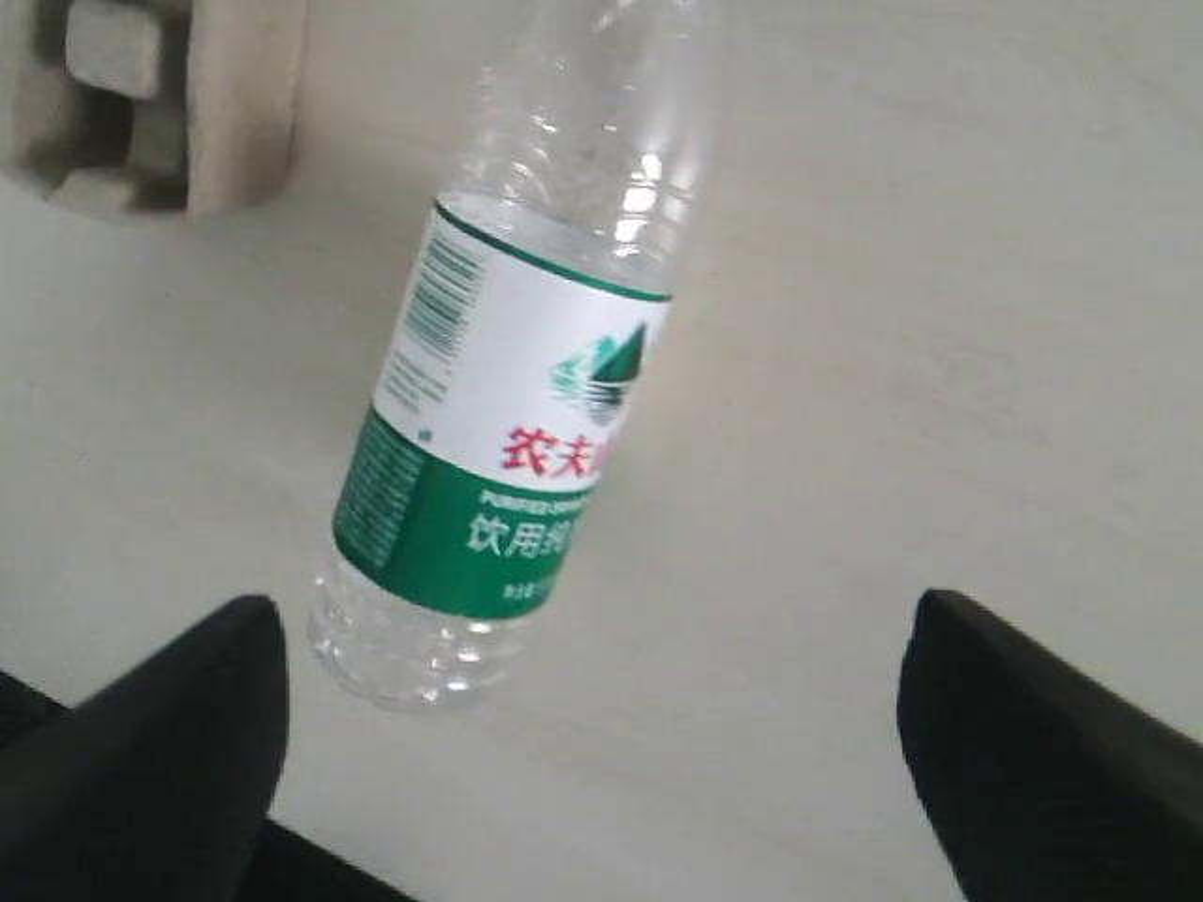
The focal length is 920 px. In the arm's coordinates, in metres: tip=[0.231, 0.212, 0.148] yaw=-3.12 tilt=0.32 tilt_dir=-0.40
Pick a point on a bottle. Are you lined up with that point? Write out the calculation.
Bottle: pixel (512, 403)
Where the gripper would land: (743, 414)
Error right in the picture ≈ -0.045 m
Error up in the picture ≈ 0.012 m
Picture right, in the arm's axes = (cos(yaw), sin(yaw)) = (cos(-3.12), sin(-3.12)) = (-1.000, -0.022)
Picture up, in the arm's axes = (-sin(yaw), cos(yaw)) = (0.022, -1.000)
Move = error right * picture right + error up * picture up = -0.045 * (-1.000, -0.022) + 0.012 * (0.022, -1.000) = (0.045, -0.011) m
New position = tip + move = (0.231, 0.212) + (0.045, -0.011) = (0.276, 0.201) m
Distance to move = sqrt(0.045^2 + (-0.011)^2) = 0.046 m
Lined up (within 0.02 m)? 0.046 >= 0.02, so no
